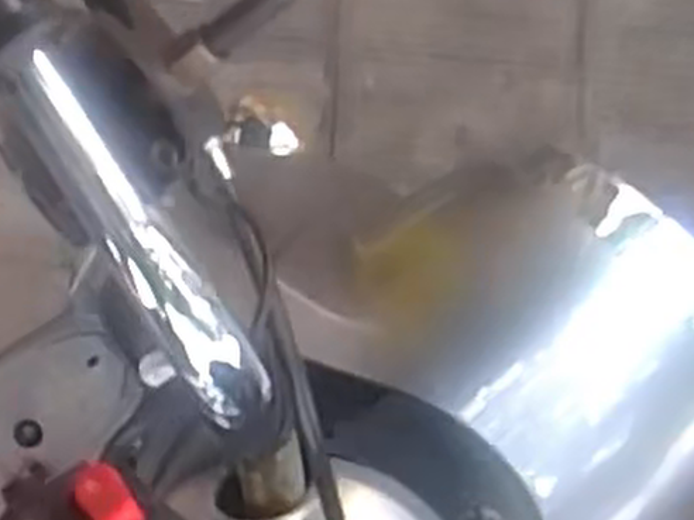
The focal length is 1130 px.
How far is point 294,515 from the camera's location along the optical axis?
16.44 inches

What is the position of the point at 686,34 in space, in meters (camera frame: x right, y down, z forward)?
(0.387, -0.271, 1.438)

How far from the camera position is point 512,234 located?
507 mm

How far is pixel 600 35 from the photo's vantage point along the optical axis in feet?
4.78

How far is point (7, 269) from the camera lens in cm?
129.4

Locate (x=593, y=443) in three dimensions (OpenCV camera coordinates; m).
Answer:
(0.093, 0.071, 0.498)

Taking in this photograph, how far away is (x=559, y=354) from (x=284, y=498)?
142mm

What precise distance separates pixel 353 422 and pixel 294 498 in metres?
0.04

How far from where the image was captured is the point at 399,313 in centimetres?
51.6

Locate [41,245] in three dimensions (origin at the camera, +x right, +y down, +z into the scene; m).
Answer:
(-0.357, -0.014, 1.298)

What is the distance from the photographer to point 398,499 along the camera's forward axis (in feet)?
1.45

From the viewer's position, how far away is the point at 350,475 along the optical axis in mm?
445

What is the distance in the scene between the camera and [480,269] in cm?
50.9

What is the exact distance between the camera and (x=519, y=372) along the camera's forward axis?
1.656ft
